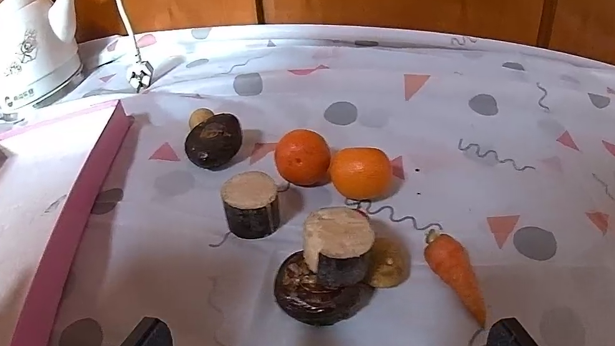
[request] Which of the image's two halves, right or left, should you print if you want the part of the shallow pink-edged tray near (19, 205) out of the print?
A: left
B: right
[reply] B
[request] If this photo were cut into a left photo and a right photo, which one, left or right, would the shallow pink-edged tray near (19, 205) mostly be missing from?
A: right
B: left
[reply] A
